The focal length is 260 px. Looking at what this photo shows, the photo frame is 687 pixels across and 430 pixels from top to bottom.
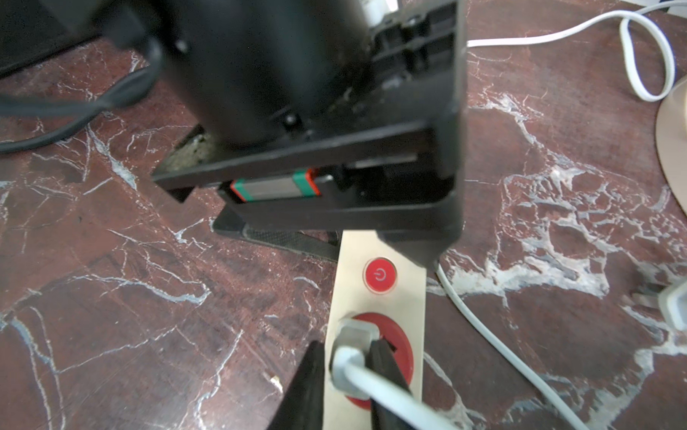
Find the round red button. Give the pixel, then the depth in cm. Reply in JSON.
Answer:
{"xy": [379, 275], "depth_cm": 12.2}

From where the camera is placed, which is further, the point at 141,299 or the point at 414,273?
the point at 141,299

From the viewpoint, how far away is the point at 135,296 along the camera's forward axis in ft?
0.543

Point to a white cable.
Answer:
[402, 401]

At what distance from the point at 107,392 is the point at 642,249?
33.1 cm

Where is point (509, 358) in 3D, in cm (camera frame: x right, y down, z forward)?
(9.3, 7.5, 14.3)

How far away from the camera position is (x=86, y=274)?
172 millimetres

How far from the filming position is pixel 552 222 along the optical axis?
0.554 ft

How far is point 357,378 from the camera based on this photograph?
2.88 inches

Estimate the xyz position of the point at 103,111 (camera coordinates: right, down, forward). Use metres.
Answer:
(-0.206, -0.083, 0.220)

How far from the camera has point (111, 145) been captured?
208 mm

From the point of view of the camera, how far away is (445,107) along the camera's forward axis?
0.044 meters

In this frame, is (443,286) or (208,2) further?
(443,286)

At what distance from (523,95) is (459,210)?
20.8cm

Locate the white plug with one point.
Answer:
(352, 336)

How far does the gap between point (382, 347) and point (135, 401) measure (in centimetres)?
15.1

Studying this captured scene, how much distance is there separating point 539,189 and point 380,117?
181 millimetres

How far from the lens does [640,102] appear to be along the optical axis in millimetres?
196

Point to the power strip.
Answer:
(342, 283)

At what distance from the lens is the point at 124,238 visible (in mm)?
179

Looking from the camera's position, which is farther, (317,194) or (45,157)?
(45,157)
